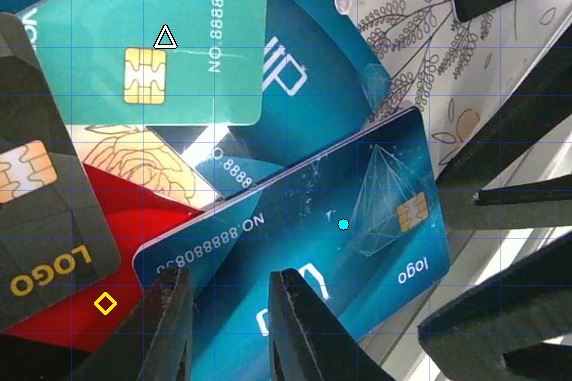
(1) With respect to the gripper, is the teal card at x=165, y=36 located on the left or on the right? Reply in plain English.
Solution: Left, I think.
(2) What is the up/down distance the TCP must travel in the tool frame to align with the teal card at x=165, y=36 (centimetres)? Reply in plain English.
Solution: It's 4.9 centimetres up.
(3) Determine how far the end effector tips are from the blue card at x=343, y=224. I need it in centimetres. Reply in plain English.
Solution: My estimate: 3.7 centimetres.
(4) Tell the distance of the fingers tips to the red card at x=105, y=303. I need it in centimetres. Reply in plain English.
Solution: 2.6 centimetres from the fingertips.
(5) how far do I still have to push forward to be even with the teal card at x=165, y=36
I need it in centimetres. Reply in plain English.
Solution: Roughly 2.0 centimetres ahead of the tips.
